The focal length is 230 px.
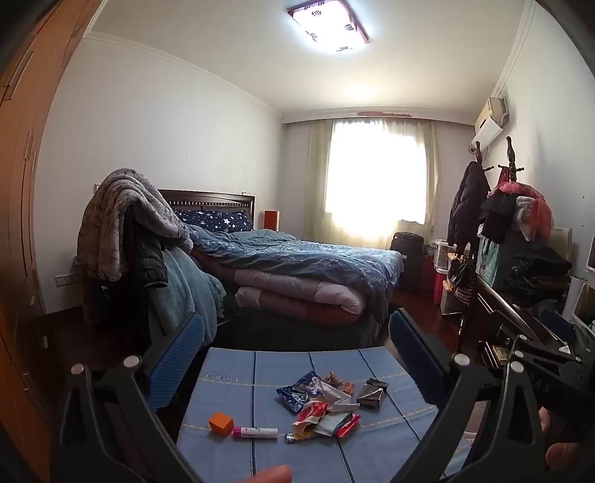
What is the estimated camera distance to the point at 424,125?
267.8cm

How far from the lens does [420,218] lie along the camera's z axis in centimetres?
289.6

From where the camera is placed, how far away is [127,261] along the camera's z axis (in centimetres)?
57.7

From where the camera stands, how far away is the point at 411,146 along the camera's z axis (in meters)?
2.824

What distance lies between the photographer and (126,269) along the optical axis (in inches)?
22.72

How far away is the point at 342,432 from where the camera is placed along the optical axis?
1.088ft

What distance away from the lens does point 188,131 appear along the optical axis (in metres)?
2.100

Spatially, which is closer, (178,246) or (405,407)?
(405,407)

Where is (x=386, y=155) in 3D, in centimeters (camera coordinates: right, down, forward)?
(129.3, -134.1, 300.5)

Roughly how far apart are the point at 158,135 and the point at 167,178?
1.584 feet

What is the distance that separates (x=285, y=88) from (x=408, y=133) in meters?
1.901

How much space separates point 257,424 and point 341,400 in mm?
185

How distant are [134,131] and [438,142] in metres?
3.792

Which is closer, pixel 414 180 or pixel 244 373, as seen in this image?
pixel 244 373

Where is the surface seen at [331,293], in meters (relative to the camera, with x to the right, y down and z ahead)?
(0.117, 0.167, 0.802)

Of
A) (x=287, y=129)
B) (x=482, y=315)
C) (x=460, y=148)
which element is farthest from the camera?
(x=287, y=129)

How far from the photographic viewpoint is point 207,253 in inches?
45.56
